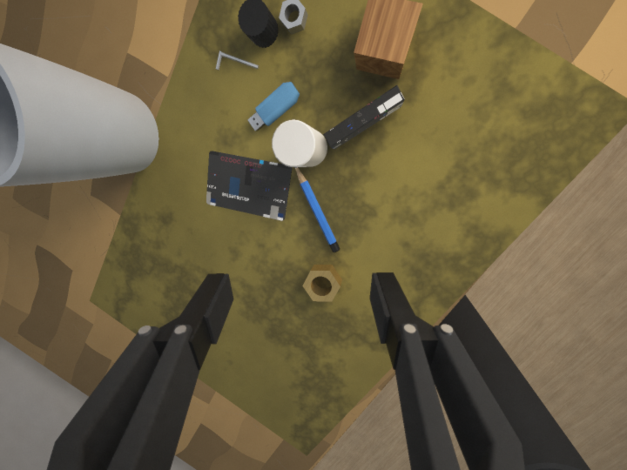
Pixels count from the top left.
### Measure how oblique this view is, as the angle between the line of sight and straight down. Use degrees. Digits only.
19

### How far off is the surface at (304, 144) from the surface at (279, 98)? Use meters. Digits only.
0.069

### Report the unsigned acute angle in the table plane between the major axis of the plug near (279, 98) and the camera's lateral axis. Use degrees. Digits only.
35

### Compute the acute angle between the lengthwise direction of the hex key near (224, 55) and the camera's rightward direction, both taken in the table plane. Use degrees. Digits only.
21

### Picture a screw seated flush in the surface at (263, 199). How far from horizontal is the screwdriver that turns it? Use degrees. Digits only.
90

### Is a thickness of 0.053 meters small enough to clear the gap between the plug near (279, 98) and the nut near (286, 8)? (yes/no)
no

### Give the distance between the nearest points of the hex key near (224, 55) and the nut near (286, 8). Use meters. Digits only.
0.037

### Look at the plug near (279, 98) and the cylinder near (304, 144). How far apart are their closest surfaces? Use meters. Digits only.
0.021

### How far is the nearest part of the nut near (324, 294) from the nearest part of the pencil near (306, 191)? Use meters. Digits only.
0.014

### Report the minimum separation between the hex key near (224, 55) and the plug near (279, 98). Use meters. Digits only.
0.026

